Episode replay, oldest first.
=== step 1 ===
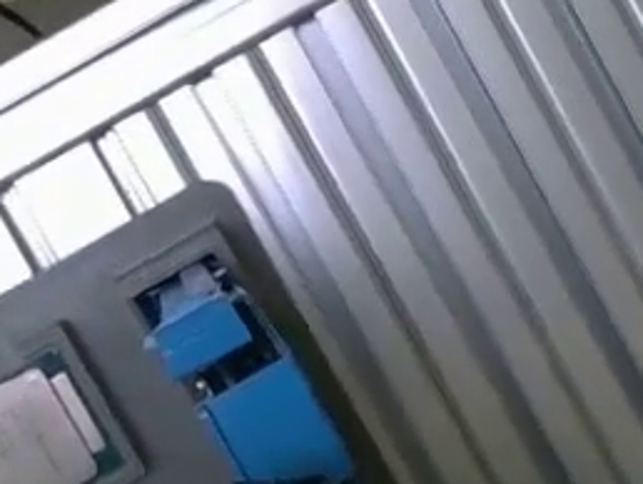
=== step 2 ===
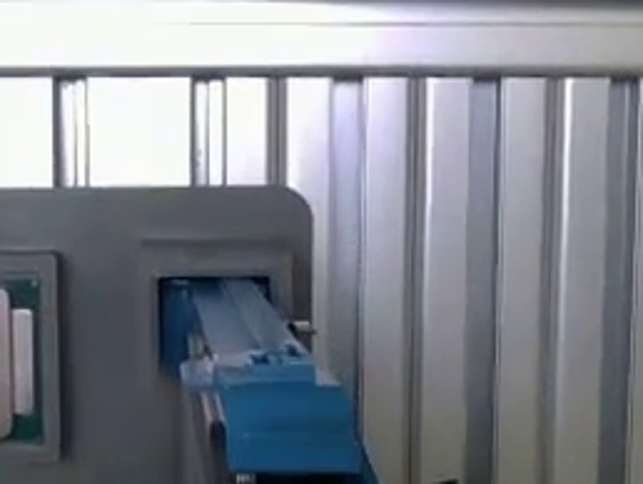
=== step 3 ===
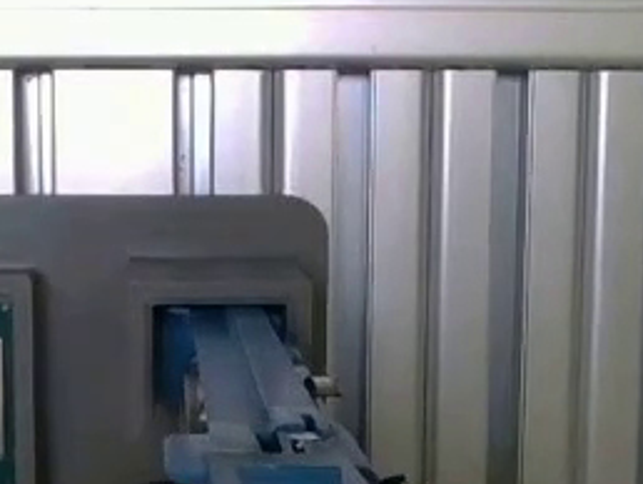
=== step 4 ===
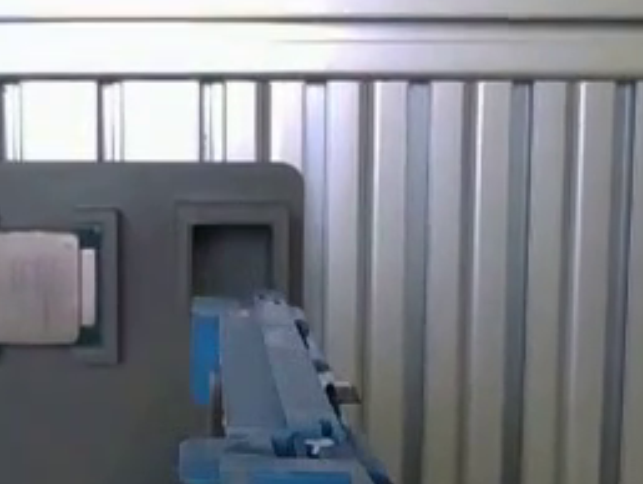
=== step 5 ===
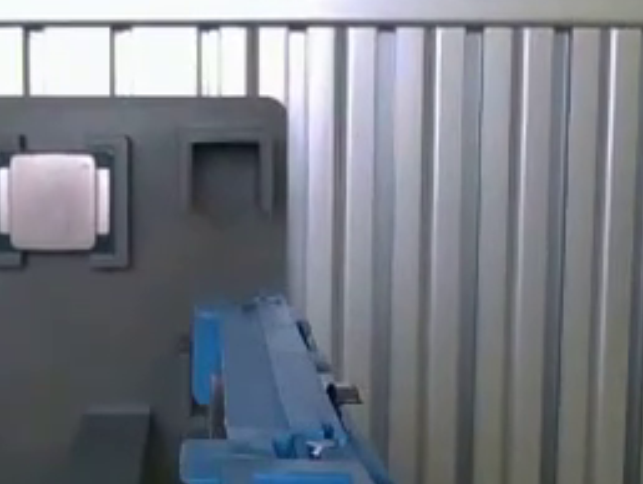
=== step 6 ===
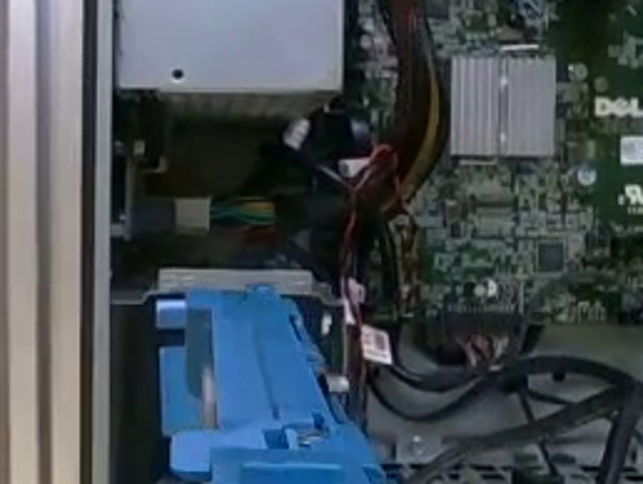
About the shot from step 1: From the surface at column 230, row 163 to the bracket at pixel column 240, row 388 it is 0.160 m.
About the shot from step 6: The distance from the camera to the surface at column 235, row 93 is 0.288 m.
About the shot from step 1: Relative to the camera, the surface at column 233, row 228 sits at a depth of 0.333 m.
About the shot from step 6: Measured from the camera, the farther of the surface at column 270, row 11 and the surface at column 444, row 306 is the surface at column 444, row 306.
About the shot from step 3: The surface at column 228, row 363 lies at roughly 0.188 m from the camera.
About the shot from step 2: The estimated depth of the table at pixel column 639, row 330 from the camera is 0.302 m.
